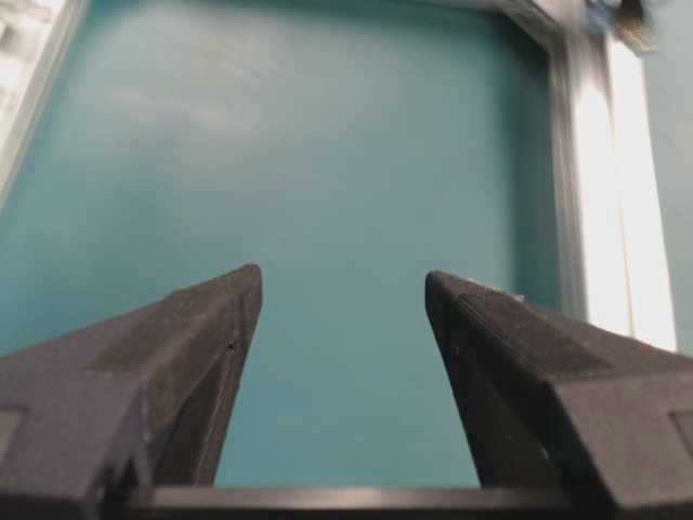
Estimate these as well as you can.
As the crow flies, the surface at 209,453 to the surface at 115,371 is 42 millimeters.
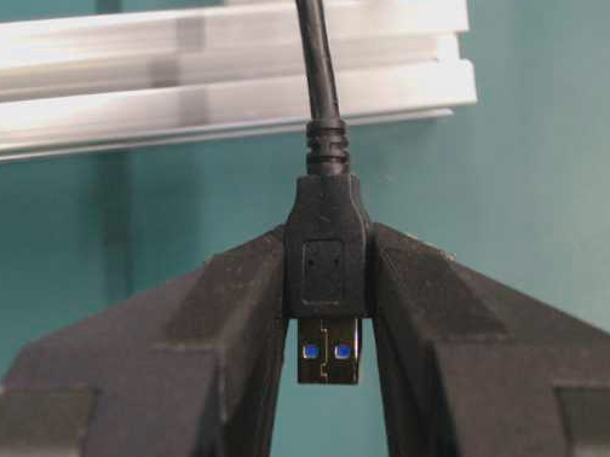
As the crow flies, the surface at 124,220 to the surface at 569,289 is 129 millimeters.
